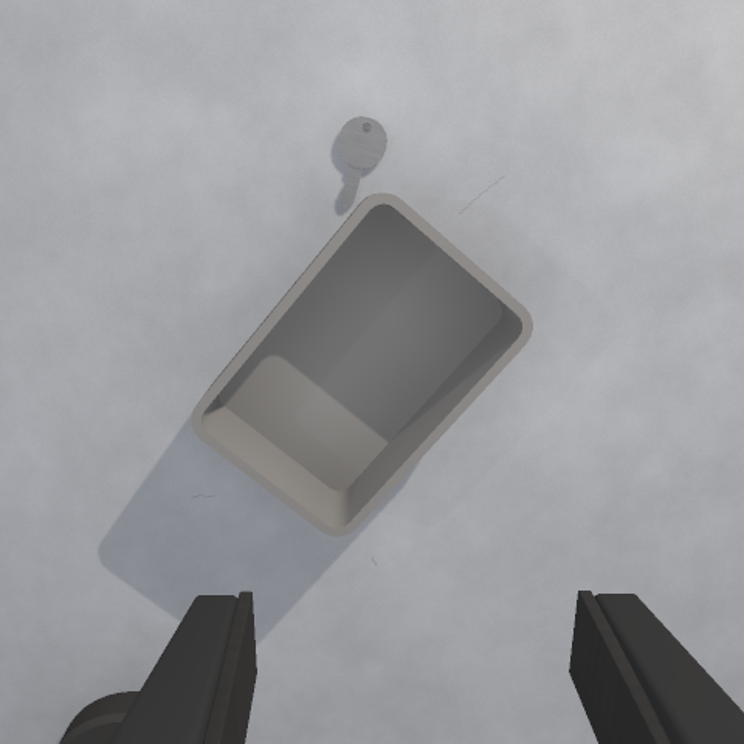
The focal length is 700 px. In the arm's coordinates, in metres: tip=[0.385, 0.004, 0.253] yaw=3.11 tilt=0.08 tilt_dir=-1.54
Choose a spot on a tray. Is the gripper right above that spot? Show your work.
Tray: at (361, 366)
Going straight down, the gripper lands at: (373, 343)
Error right in the image: about -0.006 m
Error up in the image: about -0.011 m
Image right, in the arm's axes = (cos(yaw), sin(yaw)) = (cos(3.11), sin(3.11)) = (-1.000, 0.032)
Image up, in the arm's axes = (-sin(yaw), cos(yaw)) = (-0.032, -1.000)
Move = error right * image right + error up * image up = -0.006 * (-1.000, 0.032) + (-0.011) * (-0.032, -1.000) = (0.006, 0.011) m
Target = tip + move = (0.385, 0.004) + (0.006, 0.011) = (0.391, 0.015) m
Distance to move = sqrt(0.006^2 + 0.011^2) = 0.013 m
Lined up (within 0.02 m)? 0.013 < 0.02, so yes
